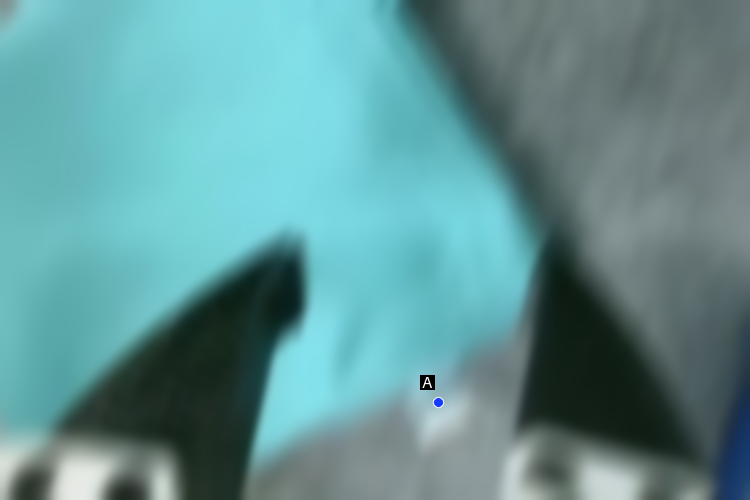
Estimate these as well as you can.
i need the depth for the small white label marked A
~18 centimeters
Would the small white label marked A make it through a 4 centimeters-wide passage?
Yes
